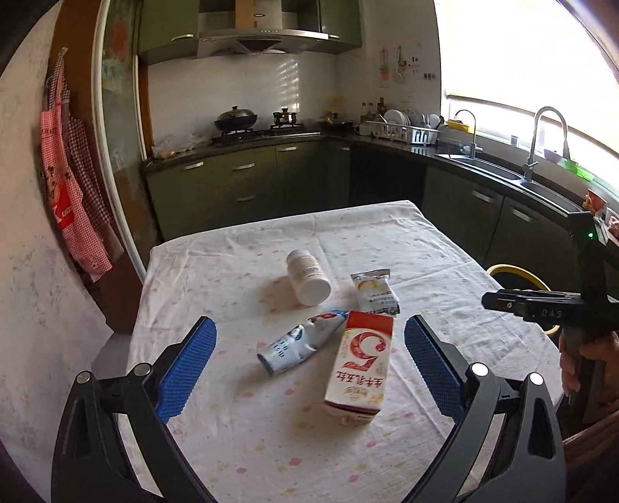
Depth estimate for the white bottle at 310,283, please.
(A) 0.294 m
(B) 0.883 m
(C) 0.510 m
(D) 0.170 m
(A)
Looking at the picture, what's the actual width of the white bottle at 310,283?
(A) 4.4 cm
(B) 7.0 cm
(A)
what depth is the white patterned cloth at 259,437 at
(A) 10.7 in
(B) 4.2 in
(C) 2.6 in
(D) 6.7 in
(D)
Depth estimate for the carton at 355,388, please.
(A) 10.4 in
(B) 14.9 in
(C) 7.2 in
(C)
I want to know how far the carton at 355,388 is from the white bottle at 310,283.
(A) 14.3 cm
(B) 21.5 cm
(A)
